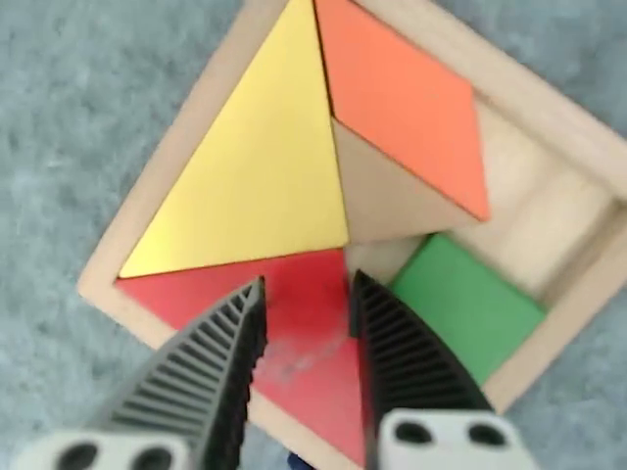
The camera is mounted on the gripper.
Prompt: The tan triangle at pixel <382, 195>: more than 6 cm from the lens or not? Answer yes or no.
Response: Yes.

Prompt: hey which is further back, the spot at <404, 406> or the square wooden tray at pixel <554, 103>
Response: The square wooden tray at pixel <554, 103>.

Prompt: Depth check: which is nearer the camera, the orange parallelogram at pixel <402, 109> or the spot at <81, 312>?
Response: The orange parallelogram at pixel <402, 109>.

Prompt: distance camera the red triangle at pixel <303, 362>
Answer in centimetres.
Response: 12.2 cm.

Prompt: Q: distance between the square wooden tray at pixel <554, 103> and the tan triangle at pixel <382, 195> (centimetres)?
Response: 4.4 cm.

